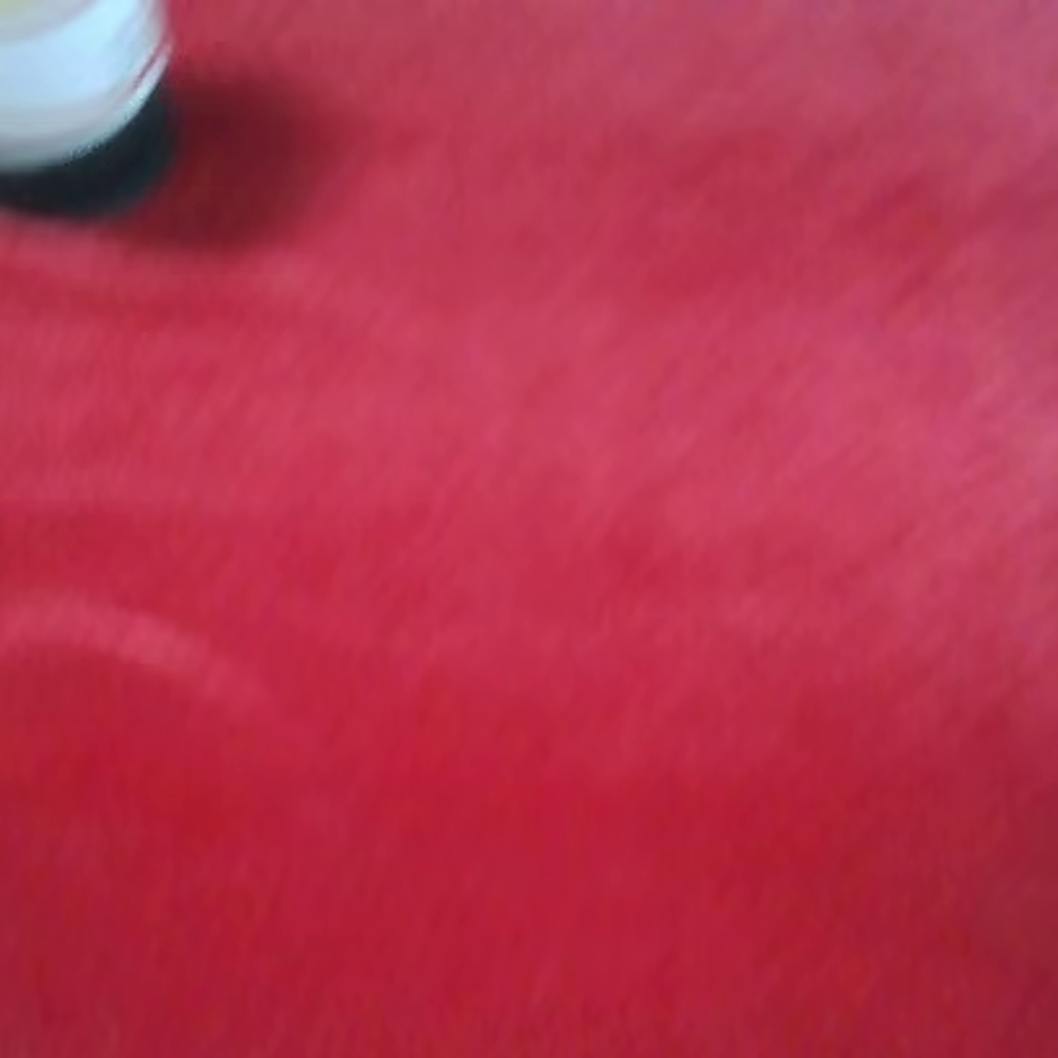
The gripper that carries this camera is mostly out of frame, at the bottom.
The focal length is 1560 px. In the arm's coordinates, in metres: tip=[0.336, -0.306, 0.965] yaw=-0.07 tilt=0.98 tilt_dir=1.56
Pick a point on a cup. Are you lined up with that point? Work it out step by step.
Cup: pixel (35, 102)
Where the gripper would land if it went straight down: below the picture
Error right in the picture ~ -0.148 m
Error up in the picture ~ 0.349 m
Picture right, in the arm's axes = (cos(yaw), sin(yaw)) = (cos(-0.07), sin(-0.07)) = (0.998, -0.070)
Picture up, in the arm's axes = (-sin(yaw), cos(yaw)) = (0.070, 0.998)
Move = error right * picture right + error up * picture up = -0.148 * (0.998, -0.070) + 0.349 * (0.070, 0.998) = (-0.123, 0.359) m
Target = tip + move = (0.336, -0.306) + (-0.123, 0.359) = (0.213, 0.053) m
Distance to move = sqrt((-0.123)**2 + 0.359**2) = 0.379 m
Lined up (within 0.02 m)? 0.379 >= 0.02, so no
